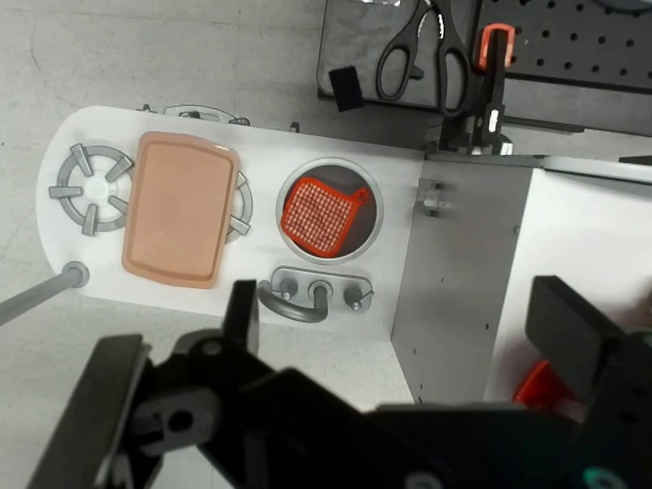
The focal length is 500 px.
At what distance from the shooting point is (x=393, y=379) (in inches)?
52.57

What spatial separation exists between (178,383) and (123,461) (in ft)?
0.086

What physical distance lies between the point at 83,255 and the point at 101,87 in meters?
0.586

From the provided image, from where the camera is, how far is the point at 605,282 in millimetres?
394

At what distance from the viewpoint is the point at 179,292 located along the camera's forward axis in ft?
2.606

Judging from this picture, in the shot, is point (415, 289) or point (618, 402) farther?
point (415, 289)

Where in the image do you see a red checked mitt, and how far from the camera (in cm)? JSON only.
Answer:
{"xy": [320, 216], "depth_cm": 79.5}

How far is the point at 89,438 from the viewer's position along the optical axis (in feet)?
0.275

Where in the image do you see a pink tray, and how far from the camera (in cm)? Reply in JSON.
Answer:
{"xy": [180, 210], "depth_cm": 74.9}

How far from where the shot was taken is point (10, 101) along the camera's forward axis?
1.184m

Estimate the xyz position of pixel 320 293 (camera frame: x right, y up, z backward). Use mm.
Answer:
(-9, -73, -753)

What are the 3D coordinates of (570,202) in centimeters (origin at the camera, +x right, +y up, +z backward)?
(18.4, 3.2, -38.4)

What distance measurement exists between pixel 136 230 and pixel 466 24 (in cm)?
54.0

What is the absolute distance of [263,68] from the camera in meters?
1.178

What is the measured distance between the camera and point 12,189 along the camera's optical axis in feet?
4.021

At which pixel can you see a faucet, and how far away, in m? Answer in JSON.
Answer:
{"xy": [319, 297], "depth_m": 0.734}

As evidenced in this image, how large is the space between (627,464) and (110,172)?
2.565 feet

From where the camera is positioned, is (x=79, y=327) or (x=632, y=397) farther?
(x=79, y=327)

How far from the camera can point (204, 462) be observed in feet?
4.568
